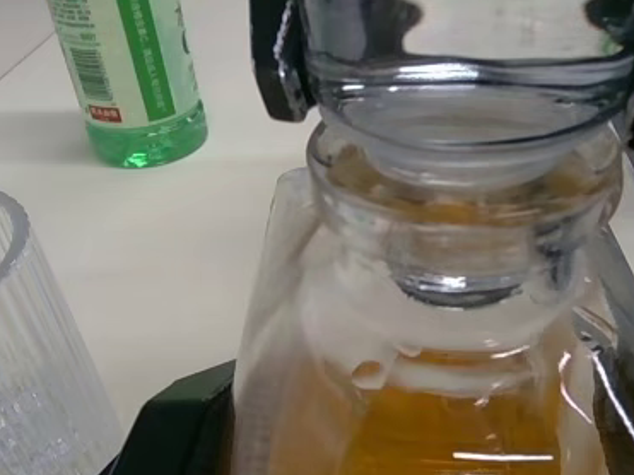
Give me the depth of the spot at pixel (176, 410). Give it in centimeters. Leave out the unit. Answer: 7.3
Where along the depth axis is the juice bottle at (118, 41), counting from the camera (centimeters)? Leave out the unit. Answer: 34.1
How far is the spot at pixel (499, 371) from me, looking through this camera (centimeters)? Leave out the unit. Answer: 7.2
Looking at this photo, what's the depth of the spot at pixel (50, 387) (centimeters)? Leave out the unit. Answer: 15.9
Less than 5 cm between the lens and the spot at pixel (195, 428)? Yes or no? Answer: no
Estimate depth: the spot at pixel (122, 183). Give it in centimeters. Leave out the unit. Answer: 37.4
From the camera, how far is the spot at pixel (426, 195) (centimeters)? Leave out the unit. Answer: 6.9
